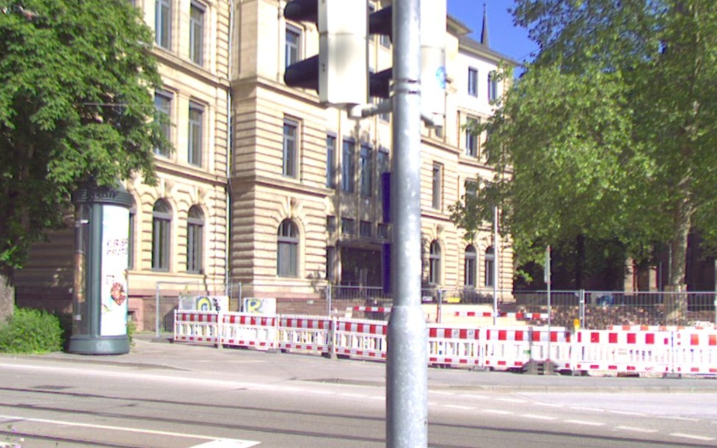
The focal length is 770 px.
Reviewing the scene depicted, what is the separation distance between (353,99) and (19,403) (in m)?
9.48

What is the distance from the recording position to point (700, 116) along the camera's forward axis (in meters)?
29.4

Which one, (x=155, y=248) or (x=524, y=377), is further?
(x=155, y=248)

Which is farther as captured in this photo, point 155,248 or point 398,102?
point 155,248

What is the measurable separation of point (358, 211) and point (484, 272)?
55.5ft

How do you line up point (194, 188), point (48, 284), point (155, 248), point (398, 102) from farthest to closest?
point (194, 188), point (155, 248), point (48, 284), point (398, 102)

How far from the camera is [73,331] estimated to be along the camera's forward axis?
21575 millimetres

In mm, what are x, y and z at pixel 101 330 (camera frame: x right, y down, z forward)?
(-6857, 2736, 20094)

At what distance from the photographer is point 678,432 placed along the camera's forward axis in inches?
370

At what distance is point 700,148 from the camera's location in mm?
28230

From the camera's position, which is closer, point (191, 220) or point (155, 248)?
point (155, 248)

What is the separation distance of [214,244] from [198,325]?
38.0ft

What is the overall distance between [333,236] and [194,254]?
8.79m

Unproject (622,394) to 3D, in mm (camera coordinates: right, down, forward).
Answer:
(4923, 3114, 14534)

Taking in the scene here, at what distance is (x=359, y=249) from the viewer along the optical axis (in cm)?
4313

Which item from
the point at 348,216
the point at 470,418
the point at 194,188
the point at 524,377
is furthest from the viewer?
the point at 348,216

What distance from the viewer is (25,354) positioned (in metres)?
20.2

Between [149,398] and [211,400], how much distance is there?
3.47ft

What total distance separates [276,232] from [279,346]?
14493mm

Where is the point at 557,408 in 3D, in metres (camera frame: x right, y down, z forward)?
(3.08, 2.79, 12.03)

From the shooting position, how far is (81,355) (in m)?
20.1

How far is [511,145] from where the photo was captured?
3151 cm

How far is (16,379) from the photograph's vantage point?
14.5m
